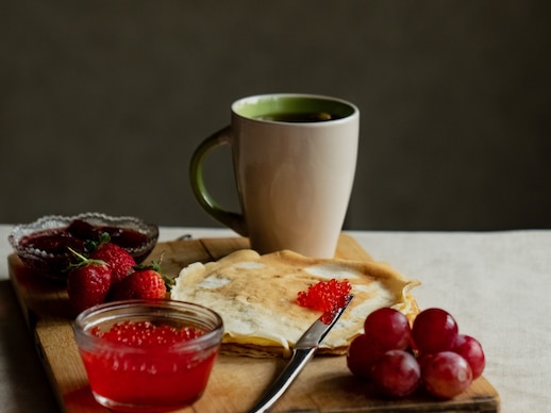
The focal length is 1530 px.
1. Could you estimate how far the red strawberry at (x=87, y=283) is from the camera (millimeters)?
942 mm.
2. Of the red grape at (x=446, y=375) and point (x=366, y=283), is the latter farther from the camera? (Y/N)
Y.
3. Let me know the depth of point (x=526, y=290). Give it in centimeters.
106.5 cm.
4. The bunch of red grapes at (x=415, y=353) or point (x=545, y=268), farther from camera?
Point (x=545, y=268).
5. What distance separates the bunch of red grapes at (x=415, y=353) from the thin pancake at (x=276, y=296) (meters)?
0.113 m.
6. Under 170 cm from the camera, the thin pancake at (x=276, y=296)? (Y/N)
Y.
